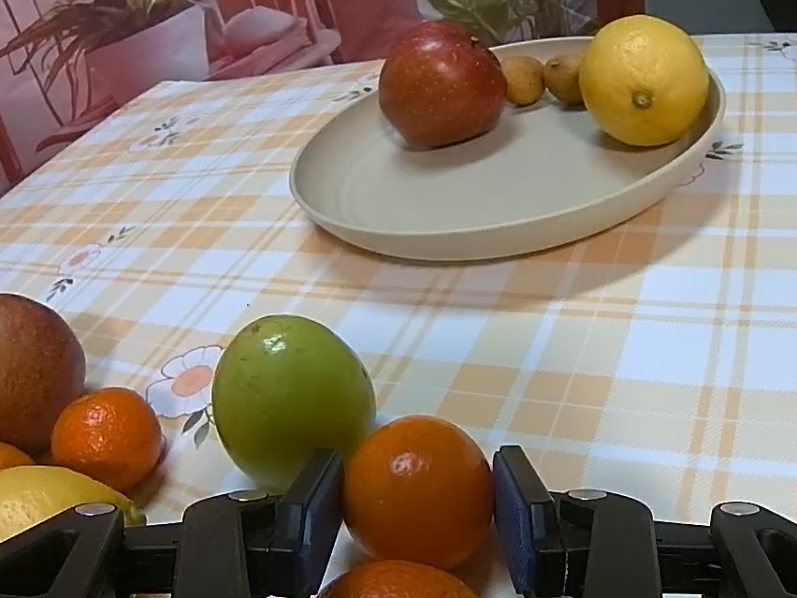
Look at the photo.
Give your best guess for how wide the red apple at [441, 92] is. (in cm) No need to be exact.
6 cm.
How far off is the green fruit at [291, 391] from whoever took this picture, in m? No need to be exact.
0.17 m.
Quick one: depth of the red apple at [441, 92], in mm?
310 mm.
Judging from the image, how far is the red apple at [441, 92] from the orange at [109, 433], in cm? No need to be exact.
20 cm.
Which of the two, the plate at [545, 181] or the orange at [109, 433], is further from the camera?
The plate.
